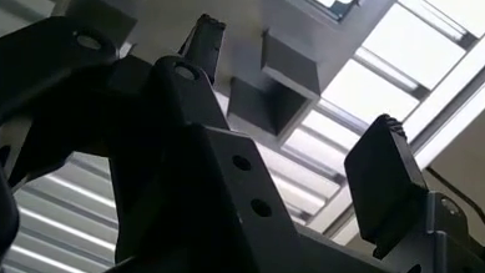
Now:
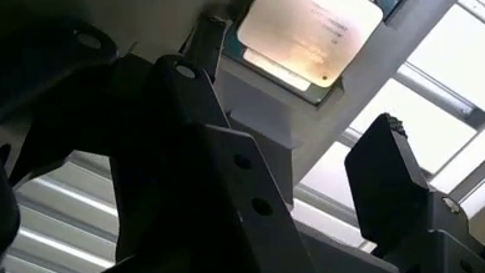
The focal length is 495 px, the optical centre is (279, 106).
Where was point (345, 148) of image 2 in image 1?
[359, 66]
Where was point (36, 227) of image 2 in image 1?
hidden
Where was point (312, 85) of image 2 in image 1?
[336, 2]
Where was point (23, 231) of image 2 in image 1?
hidden
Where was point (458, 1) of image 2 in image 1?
out of view
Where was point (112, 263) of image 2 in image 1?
hidden
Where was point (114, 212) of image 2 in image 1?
hidden
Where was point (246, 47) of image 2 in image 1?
out of view
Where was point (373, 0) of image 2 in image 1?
out of view
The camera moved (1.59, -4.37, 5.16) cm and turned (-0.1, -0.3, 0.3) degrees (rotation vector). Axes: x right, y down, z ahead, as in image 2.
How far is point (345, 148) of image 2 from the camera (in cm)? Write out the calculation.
In image 1: (359, 66)
Lens distortion: small
Without the rotation = (359, 66) rotated by (0.1, 0.3, -0.3) degrees = (361, 65)
Shift in y = 65 - 148 = -83 px
Pixels from centre = 65 - 106 = -41 px
Depth = (focal length × move down - pixels from centre × move ahead) / shift = (495 × (-4.37) - (-41) × 5.16) / (-83) = (-2163.15 - (-211.56)) / (-83) = -1951.59 / (-83) = 23.5 cm
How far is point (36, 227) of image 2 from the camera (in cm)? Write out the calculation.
In image 1: hidden, so can't triangulate
Estimated depth ≈ 25.5 cm
